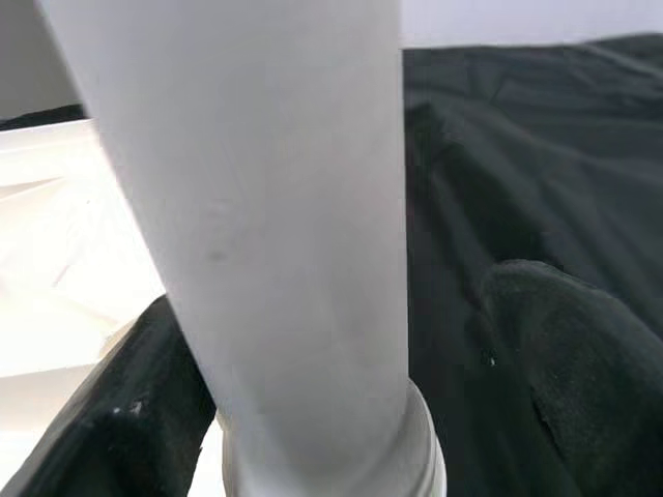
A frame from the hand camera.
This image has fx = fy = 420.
- Quick check: how far is the spot at column 401, row 375 from the spot at column 610, row 279?
[1] 15.6 cm
[2] 33.5 cm
- 1
- Please identify which of the spot at column 535, row 238 and the spot at column 610, row 279 is nearest the camera.
[1] the spot at column 535, row 238
[2] the spot at column 610, row 279
- 2
- what is distance of the spot at column 596, row 59 to the camera
[1] 41.9 cm
[2] 24.3 cm
- 1
- What distance separates the spot at column 601, row 450 from the camera?
[1] 21.0 cm
[2] 6.3 cm
[3] 11.5 cm
[4] 38.4 cm
- 2
- Which one's further back, the spot at column 202, row 405 or the spot at column 508, row 342?
[1] the spot at column 508, row 342
[2] the spot at column 202, row 405
- 1
